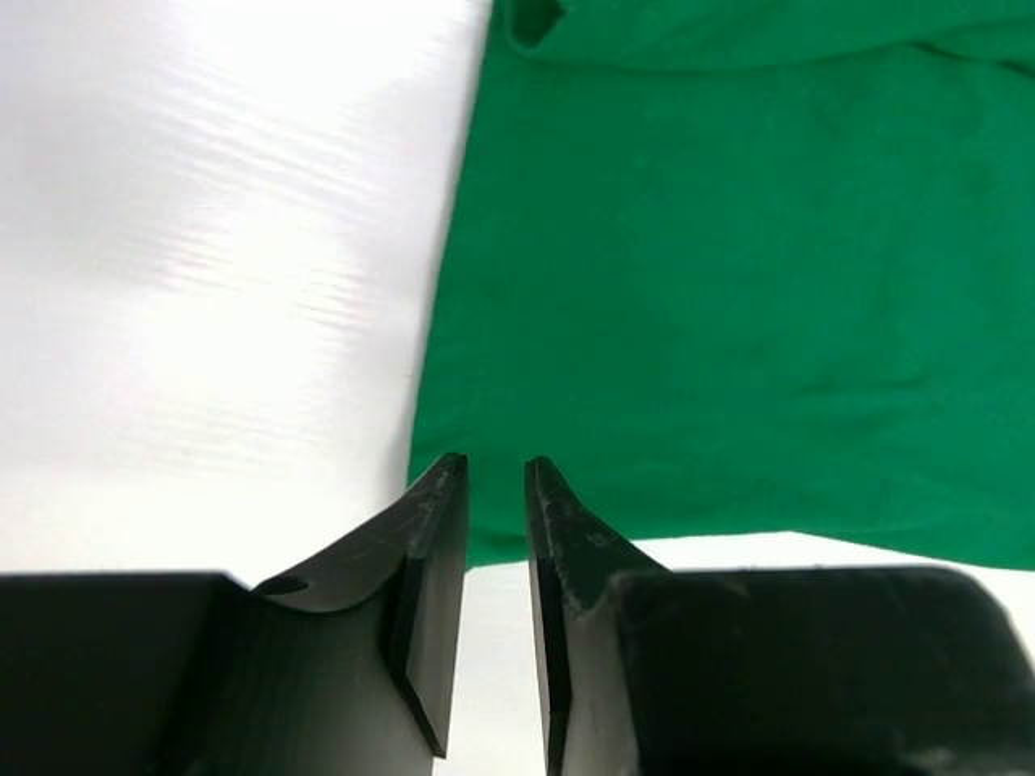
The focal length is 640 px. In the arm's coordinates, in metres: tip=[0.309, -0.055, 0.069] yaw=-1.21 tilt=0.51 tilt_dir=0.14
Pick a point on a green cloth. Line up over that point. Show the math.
Green cloth: pixel (738, 282)
Where the gripper would land: (482, 385)
Error right in the picture: about 0.080 m
Error up in the picture: about 0.031 m
Picture right, in the arm's axes = (cos(yaw), sin(yaw)) = (cos(-1.21), sin(-1.21)) = (0.353, -0.936)
Picture up, in the arm's axes = (-sin(yaw), cos(yaw)) = (0.936, 0.353)
Move = error right * picture right + error up * picture up = 0.080 * (0.353, -0.936) + 0.031 * (0.936, 0.353) = (0.057, -0.064) m
New position = tip + move = (0.309, -0.055) + (0.057, -0.064) = (0.366, -0.119) m
Distance to move = sqrt(0.057^2 + (-0.064)^2) = 0.086 m
Already lined up (within 0.02 m)? 0.086 >= 0.02, so no
